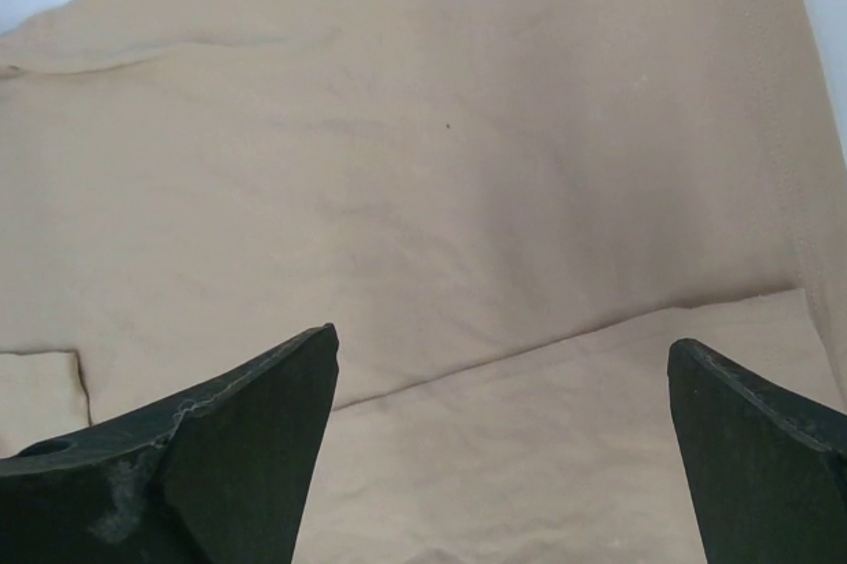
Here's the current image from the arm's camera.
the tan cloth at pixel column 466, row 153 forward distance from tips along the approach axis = 13 cm.
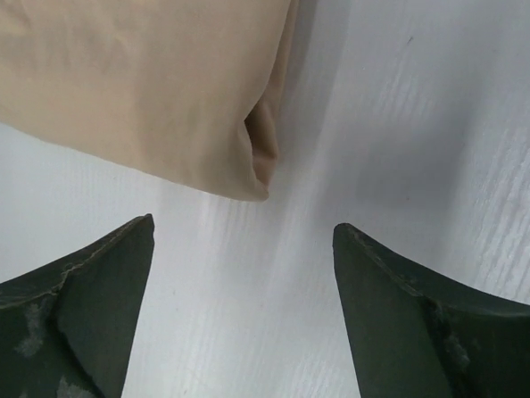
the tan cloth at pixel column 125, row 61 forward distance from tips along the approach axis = 6 cm.
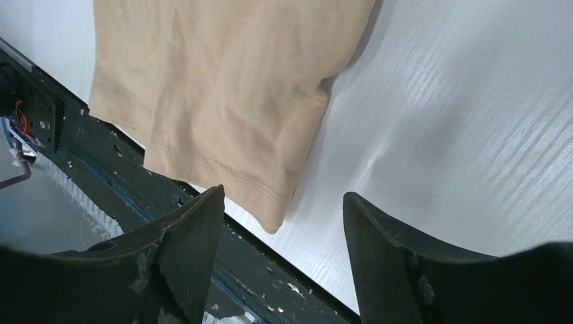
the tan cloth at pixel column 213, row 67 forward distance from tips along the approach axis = 10 cm.
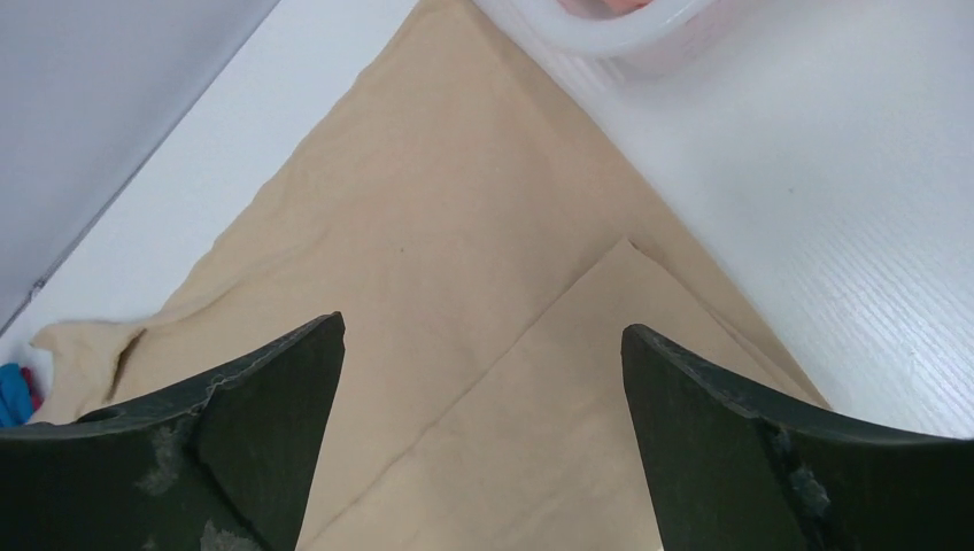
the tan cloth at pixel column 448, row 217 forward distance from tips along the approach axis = 16 cm.
